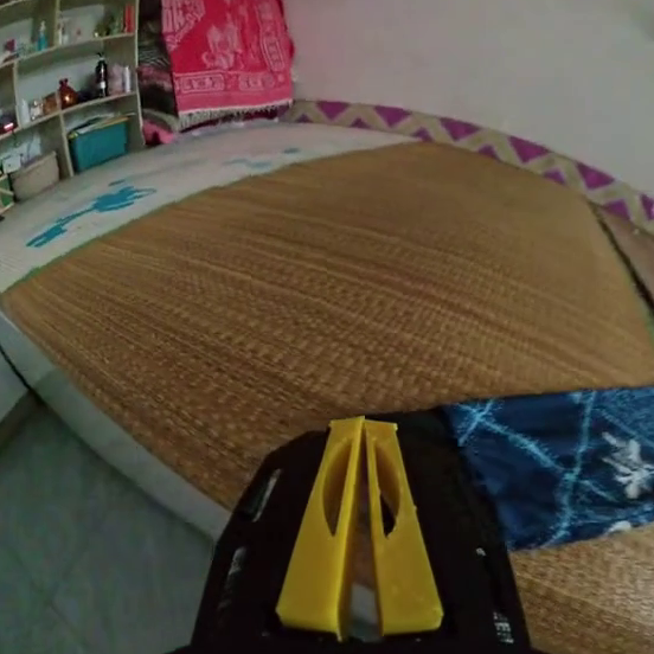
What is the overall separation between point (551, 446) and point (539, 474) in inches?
1.45

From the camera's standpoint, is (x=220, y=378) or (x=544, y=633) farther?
(x=220, y=378)

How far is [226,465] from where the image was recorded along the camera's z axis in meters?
0.24

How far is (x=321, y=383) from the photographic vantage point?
30.0cm

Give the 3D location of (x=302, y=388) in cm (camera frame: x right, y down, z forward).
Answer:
(-2.2, 5.3, 29.5)

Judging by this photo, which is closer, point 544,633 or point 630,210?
point 544,633

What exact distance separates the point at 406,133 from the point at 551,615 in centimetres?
208.8

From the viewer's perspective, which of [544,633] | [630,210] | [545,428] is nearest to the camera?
[544,633]

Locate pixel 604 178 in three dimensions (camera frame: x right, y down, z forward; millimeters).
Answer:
(1451, -948, 1384)

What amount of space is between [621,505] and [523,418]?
12.3 centimetres

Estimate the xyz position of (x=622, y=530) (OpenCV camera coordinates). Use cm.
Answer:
(25.1, 15.5, 17.0)

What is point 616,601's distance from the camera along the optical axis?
0.412 feet

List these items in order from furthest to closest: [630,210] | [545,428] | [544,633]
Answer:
[630,210] → [545,428] → [544,633]

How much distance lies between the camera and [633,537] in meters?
0.16

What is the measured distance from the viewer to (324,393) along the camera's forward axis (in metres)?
0.29

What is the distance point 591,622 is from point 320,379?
1.022 feet

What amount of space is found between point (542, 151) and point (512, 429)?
6.389ft

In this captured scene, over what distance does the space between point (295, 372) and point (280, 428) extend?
0.209 ft

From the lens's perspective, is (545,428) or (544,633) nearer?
(544,633)

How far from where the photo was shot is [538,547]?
171 mm

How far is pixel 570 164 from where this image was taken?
1.46 meters

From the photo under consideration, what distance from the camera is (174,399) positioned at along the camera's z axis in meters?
0.28

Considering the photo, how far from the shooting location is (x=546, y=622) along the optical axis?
0.443 ft
